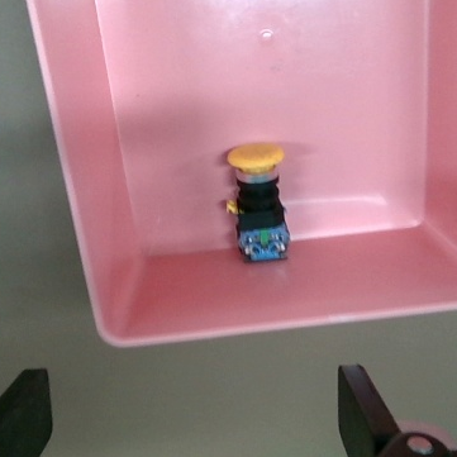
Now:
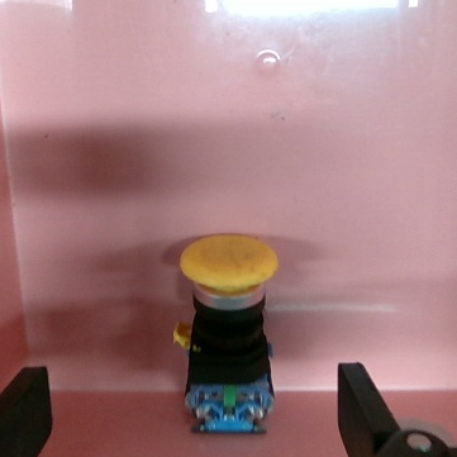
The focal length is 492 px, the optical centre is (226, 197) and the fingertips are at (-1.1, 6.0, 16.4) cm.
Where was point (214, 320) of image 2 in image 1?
[250, 191]
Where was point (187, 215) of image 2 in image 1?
[227, 134]
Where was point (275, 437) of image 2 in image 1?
[293, 261]
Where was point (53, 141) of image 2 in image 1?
[143, 101]
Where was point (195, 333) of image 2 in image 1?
[239, 202]
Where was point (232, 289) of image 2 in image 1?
[259, 169]
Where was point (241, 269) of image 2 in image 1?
[263, 157]
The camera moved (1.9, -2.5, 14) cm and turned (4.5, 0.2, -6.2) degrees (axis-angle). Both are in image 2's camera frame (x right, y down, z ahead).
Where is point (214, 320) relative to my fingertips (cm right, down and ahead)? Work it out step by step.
Same point in image 1: (250, 191)
Lens distortion: small
Without the rotation = (250, 191) rotated by (-4.5, -0.2, 6.2) degrees = (247, 232)
Parallax in y = 232 - 320 = -88 px
Pixels from centre = 232 - 197 = 35 px
Depth = (focal length × move down - pixels from centre × move ahead) / parallax = (492 × (-2.5) - 35 × 14) / (-88) = (-1230 - 490) / (-88) = -1720 / (-88) = 19.5 cm
Right of the camera = (x - centre x) × depth / focal length = (214 - 226) × 19.5 / 492 = -0.5 cm
Down from the camera = (y - centre y) × depth / focal length = (320 - 197) × 19.5 / 492 = 4.9 cm
Offset = (right, down, depth) - fingertips = (-0.5, 4.9, 19.5) - (-1.1, 6.0, 16.4) = (0.6, -1.1, 3.1) cm
If I closed now, would that point be between the fingertips? no
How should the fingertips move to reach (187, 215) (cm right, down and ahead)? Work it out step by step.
Same point in image 1: (227, 134)
Lens distortion: small
Without the rotation = (227, 134) rotated by (-4.5, -0.2, 6.2) degrees = (230, 173)
Parallax in x = 230 - 187 = 43 px
Pixels from centre = 230 - 226 = 4 px
Depth = (focal length × move right - pixels from centre × move ahead) / parallax = (492 × 1.9 - 4 × 14) / 43 = (934.8 - 56) / 43 = 878.8 / 43 = 20.4 cm
Right of the camera = (x - centre x) × depth / focal length = (187 - 226) × 20.4 / 492 = -1.6 cm
Down from the camera = (y - centre y) × depth / focal length = (215 - 197) × 20.4 / 492 = 0.7 cm
Offset = (right, down, depth) - fingertips = (-1.6, 0.7, 20.4) - (-1.1, 6.0, 16.4) = (-0.5, -5.3, 4.0) cm
If I closed now, would that point be between the fingertips? no
